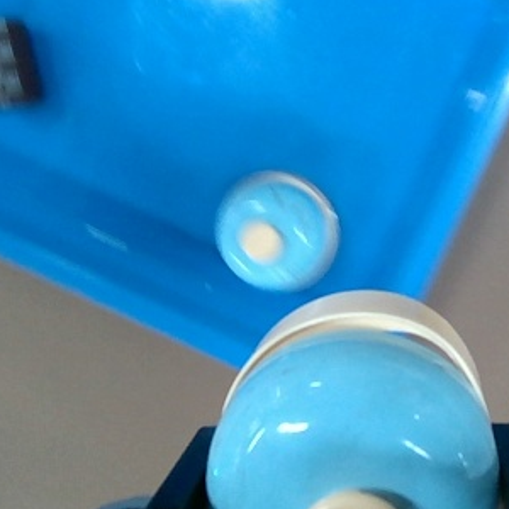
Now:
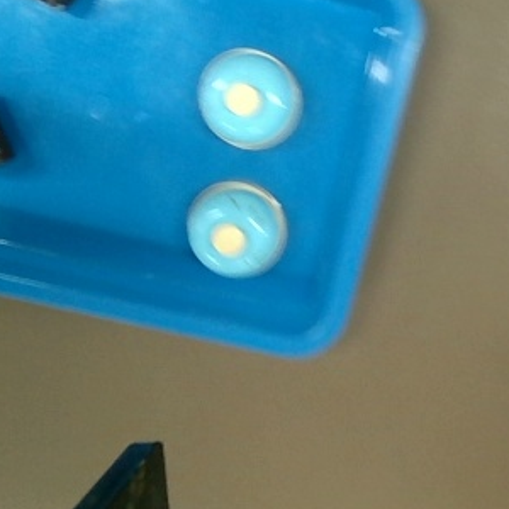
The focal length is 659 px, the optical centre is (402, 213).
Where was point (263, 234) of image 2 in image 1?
[306, 245]
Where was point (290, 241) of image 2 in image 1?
[338, 261]
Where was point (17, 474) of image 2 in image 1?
out of view
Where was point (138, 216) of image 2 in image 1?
[167, 194]
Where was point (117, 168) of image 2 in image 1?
[155, 134]
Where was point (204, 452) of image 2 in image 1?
hidden
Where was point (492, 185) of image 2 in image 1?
out of view
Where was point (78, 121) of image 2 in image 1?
[123, 71]
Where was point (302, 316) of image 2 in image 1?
hidden
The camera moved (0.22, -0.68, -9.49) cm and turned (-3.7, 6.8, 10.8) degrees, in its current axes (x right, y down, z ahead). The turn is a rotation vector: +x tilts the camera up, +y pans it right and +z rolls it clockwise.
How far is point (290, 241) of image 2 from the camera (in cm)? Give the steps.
In image 1: (338, 261)
Lens distortion: small
Without the rotation = (338, 261) rotated by (3.7, -6.8, -10.8) degrees = (265, 238)
Parallax in x = 265 - 290 = -25 px
Pixels from centre = 265 - 402 = -137 px
Depth = (focal length × move right - pixels from centre × move ahead) / parallax = (659 × 0.22 - (-137) × (-9.49)) / (-25) = (144.98 - 1300.13) / (-25) = -1155.15 / (-25) = 46.2 cm
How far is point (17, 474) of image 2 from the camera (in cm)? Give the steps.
In image 1: out of view, so can't triangulate
Depth ≈ 48.4 cm
